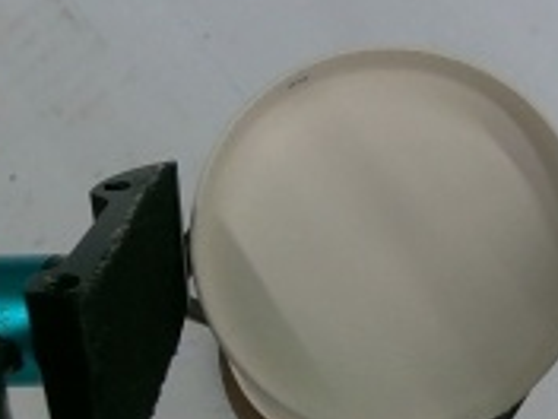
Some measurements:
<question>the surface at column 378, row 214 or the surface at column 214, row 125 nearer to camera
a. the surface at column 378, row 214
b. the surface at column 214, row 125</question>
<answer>a</answer>
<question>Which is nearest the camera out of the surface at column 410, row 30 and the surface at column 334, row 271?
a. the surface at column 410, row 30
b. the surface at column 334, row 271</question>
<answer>b</answer>
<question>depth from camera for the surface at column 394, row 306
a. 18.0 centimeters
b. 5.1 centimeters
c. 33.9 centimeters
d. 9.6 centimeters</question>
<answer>d</answer>
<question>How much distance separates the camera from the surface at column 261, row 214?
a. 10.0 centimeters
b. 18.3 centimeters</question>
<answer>a</answer>
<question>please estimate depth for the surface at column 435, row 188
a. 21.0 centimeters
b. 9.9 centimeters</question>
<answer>b</answer>
